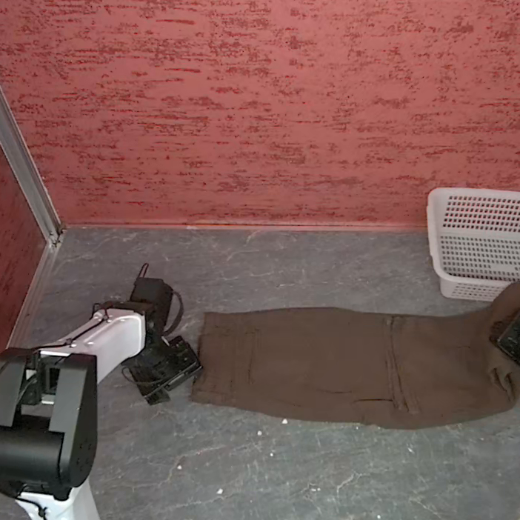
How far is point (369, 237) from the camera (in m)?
1.237
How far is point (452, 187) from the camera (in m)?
1.182
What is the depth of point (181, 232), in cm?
124.3
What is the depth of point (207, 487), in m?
0.868
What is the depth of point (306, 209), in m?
1.230
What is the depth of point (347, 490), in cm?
86.9
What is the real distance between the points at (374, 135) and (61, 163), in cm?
65.7
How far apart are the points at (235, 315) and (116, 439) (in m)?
0.314
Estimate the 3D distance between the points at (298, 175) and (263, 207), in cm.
12.6
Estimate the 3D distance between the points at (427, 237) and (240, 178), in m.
0.416
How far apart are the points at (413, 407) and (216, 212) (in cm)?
62.6
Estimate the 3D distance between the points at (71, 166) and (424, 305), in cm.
79.9
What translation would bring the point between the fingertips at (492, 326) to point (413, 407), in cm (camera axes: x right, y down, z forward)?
-11.7, 14.4, 5.0
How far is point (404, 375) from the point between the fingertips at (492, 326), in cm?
19.4
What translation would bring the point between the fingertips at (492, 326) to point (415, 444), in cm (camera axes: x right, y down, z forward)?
-11.3, 20.6, 4.9
